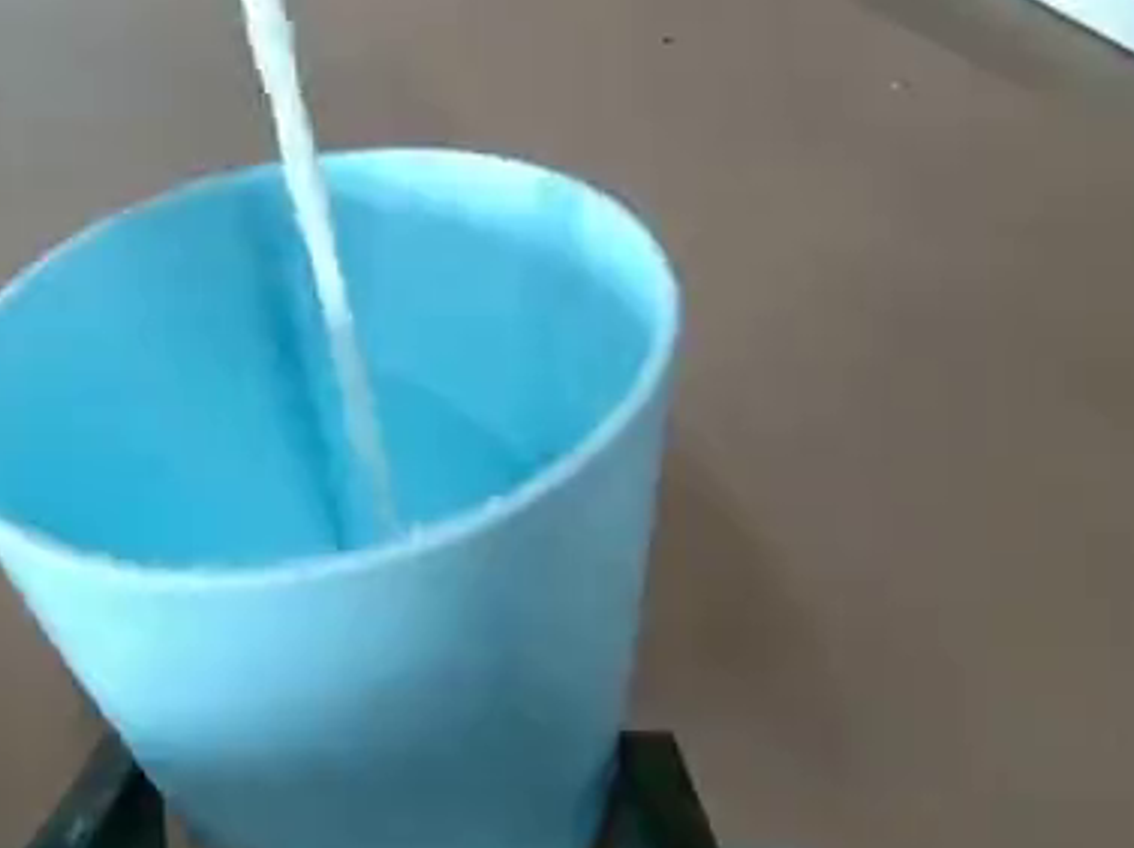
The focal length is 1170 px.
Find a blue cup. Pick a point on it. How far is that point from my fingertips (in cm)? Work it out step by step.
Where the fingertips would meet: pixel (397, 771), depth ≈ 15.6 cm
Blue cup: pixel (374, 717), depth ≈ 10.5 cm
Ahead = object depth − fingertip depth = 10.5 − 15.6 = -5.1 cm
Right of the fingertips ≈ 0.1 cm
Down from the fingertips ≈ -2.3 cm
Straight-line distance = √(ahead² + right² + down²) = √((-5.1)² + 0.1² + (-2.3)²) = 5.6 cm
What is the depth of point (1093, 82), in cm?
31.0
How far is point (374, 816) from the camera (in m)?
0.119
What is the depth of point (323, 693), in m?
0.102
